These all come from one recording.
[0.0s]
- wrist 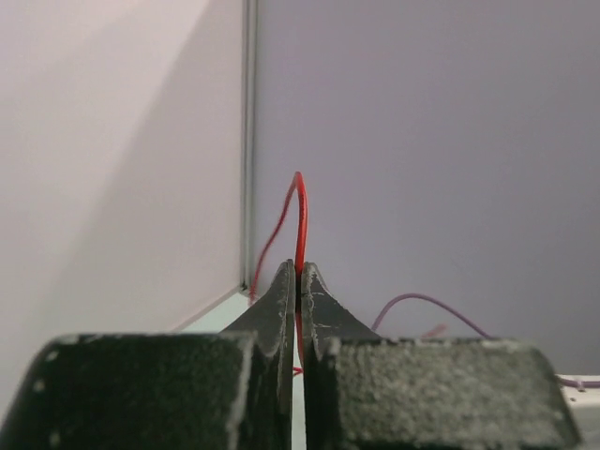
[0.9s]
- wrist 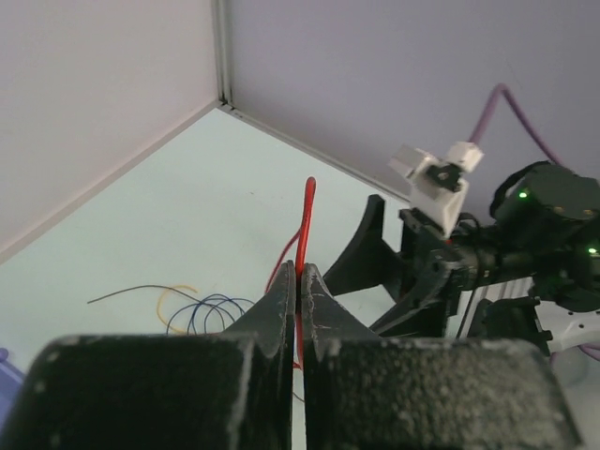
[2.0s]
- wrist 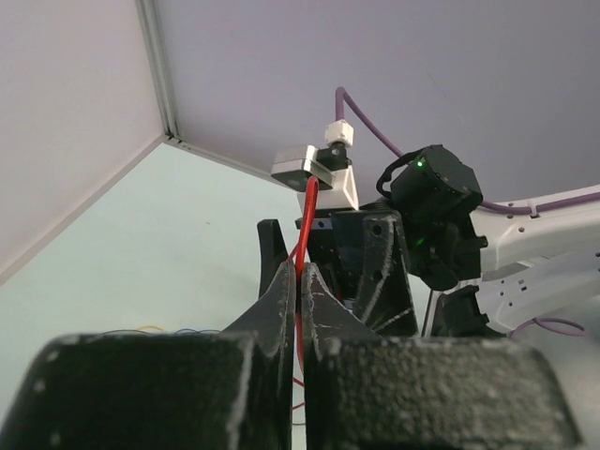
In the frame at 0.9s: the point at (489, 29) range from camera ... 563mm
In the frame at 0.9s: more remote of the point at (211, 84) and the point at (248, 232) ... the point at (211, 84)
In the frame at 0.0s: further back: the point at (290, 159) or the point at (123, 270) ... the point at (290, 159)
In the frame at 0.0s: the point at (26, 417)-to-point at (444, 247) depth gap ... 776mm
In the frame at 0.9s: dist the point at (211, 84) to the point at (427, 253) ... 783mm
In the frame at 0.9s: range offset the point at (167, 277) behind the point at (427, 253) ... 333mm
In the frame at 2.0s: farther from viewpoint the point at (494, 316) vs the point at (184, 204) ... the point at (184, 204)
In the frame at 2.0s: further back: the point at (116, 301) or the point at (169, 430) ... the point at (116, 301)
